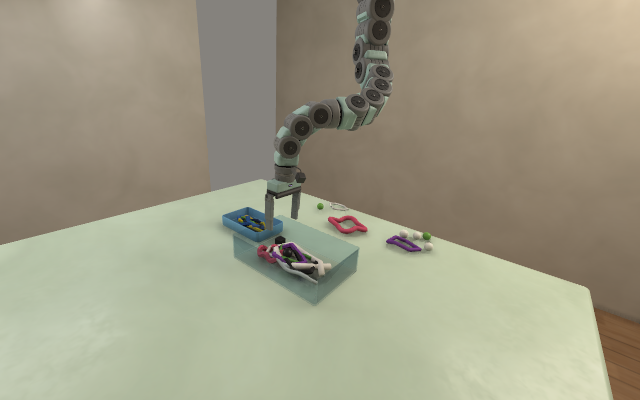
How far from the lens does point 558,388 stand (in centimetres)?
62.8

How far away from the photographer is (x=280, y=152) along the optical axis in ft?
2.676

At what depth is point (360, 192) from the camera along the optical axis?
116.05 inches

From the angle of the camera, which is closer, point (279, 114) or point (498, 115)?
point (498, 115)

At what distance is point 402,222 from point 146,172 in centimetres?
223.7

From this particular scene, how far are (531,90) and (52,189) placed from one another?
3.155 metres

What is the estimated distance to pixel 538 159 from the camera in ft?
6.510

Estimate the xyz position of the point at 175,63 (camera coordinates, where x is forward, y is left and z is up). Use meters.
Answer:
(2.113, 1.076, 1.017)

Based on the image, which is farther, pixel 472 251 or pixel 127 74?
pixel 127 74

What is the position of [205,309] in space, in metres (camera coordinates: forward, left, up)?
(0.780, 0.315, -0.301)

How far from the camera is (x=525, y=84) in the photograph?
192.6cm

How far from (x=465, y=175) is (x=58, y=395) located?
8.183 feet

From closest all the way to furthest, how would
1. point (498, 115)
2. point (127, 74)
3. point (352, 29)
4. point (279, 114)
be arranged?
point (127, 74), point (498, 115), point (352, 29), point (279, 114)

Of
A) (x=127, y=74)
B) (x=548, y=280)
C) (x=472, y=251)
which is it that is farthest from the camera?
(x=127, y=74)

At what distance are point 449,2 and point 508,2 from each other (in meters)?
0.384

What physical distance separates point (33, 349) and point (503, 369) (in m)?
1.073

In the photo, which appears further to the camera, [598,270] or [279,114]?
[279,114]

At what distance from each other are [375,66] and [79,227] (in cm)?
130.7

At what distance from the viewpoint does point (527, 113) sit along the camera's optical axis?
1.958m

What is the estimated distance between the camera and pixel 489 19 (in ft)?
6.418

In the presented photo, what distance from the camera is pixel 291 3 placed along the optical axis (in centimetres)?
288.5

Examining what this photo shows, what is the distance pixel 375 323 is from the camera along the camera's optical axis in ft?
2.532

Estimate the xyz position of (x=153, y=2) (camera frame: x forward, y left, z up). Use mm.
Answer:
(1904, 1118, 1326)
